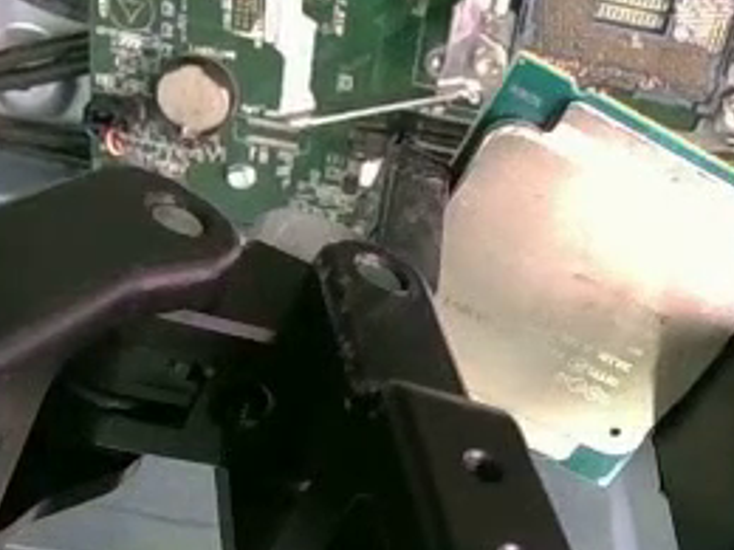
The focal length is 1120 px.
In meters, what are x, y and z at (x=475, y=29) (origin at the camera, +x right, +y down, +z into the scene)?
(0.029, -0.064, 0.298)

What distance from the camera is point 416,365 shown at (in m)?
0.10

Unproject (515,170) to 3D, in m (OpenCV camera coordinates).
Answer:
(0.018, -0.013, 0.136)

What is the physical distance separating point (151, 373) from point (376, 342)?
0.02 m

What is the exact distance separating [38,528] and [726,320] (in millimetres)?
148

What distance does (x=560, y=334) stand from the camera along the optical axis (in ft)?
0.48

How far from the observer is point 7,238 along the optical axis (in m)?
0.10

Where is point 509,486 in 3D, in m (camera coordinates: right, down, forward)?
(0.011, 0.017, 0.086)

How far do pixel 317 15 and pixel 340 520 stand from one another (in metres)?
0.23

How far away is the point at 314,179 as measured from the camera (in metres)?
0.34

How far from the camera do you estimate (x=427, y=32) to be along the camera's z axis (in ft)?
1.01

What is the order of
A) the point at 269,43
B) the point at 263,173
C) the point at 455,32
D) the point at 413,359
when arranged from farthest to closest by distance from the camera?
the point at 263,173 > the point at 269,43 > the point at 455,32 > the point at 413,359

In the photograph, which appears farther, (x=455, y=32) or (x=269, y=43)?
(x=269, y=43)

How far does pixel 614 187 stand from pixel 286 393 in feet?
0.17

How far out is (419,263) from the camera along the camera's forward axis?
12.2 cm

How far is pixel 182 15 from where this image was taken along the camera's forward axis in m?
0.32

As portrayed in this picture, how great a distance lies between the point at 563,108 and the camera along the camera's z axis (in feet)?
0.45

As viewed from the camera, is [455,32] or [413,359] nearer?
[413,359]

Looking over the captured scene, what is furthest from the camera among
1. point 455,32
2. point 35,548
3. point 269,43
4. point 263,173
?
point 263,173

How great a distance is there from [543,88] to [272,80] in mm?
194

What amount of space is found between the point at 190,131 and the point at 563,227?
0.20m

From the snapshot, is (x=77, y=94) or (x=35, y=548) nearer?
(x=35, y=548)

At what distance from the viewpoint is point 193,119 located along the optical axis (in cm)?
32.5
